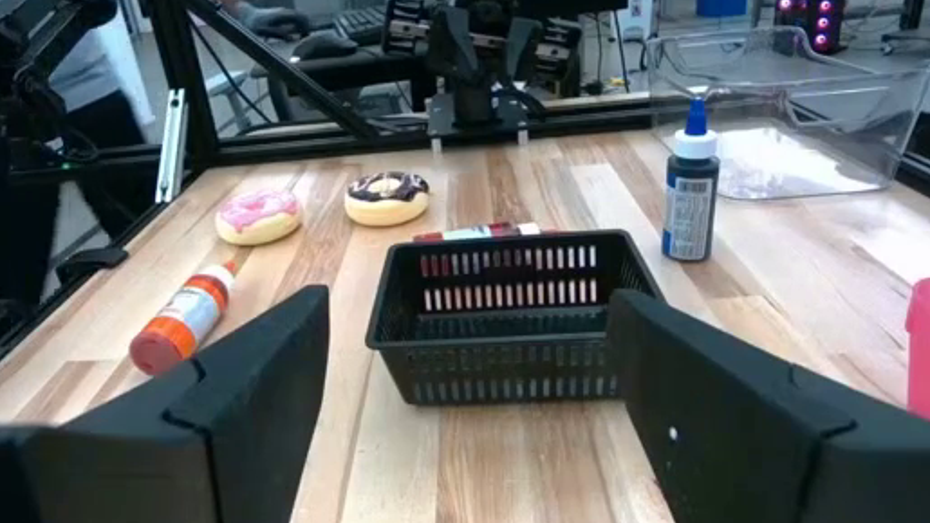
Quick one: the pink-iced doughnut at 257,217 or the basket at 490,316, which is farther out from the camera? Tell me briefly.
The pink-iced doughnut is farther.
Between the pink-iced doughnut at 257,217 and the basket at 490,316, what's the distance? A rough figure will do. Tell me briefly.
Estimated: 26 cm.
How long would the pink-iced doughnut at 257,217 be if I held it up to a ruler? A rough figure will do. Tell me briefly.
It comes to about 8 cm.
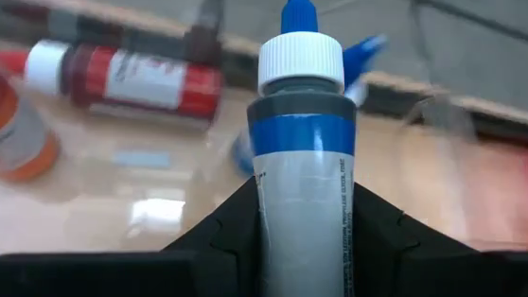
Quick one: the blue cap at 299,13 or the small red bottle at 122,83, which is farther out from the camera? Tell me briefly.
The small red bottle is farther.
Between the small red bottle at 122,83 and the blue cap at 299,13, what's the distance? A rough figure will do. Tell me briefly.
Estimated: 11 cm.
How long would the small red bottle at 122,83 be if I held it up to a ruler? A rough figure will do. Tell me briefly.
It comes to about 11 cm.
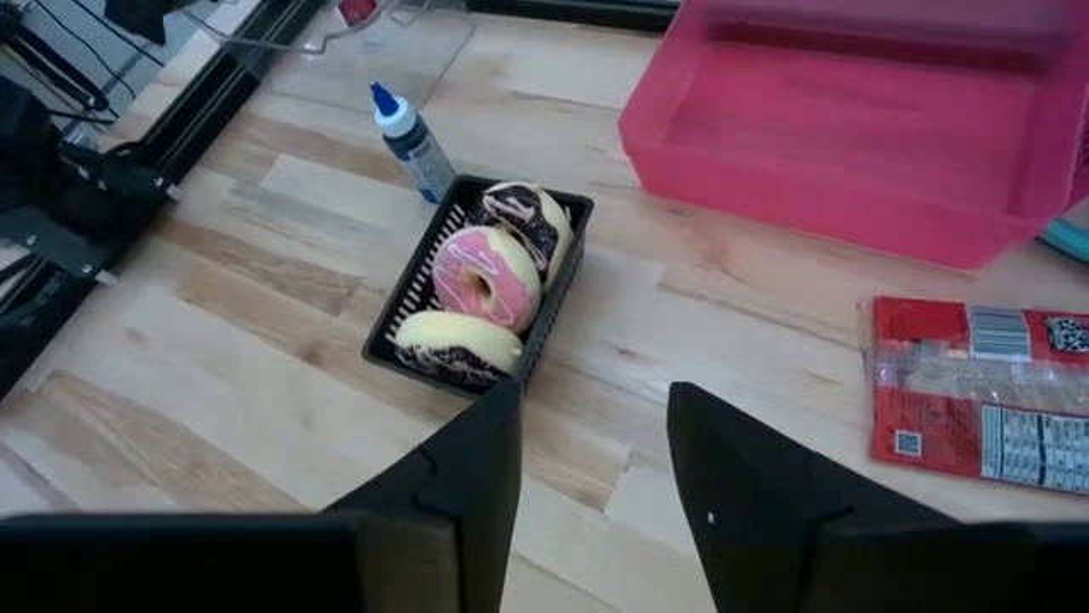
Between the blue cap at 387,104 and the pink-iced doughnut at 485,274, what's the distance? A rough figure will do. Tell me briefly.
Estimated: 15 cm.
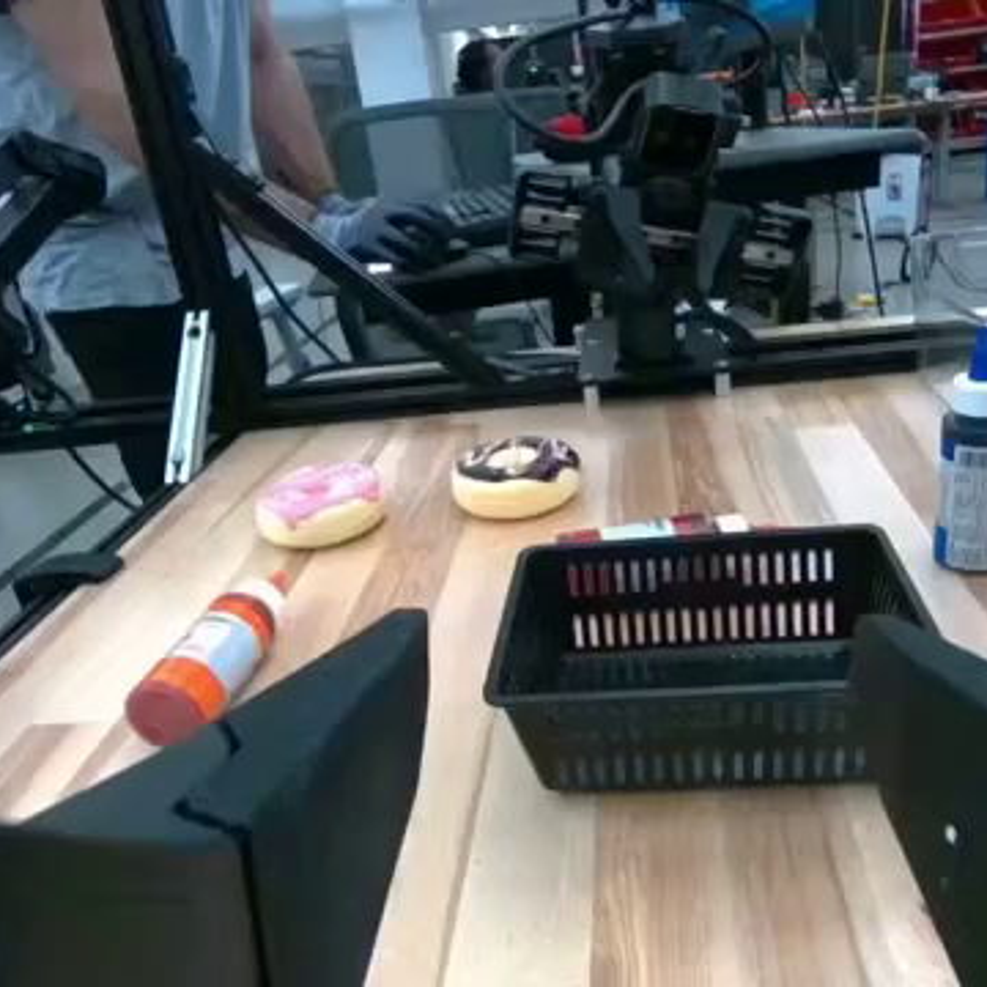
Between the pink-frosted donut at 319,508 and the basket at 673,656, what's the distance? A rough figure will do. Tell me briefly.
Estimated: 25 cm.
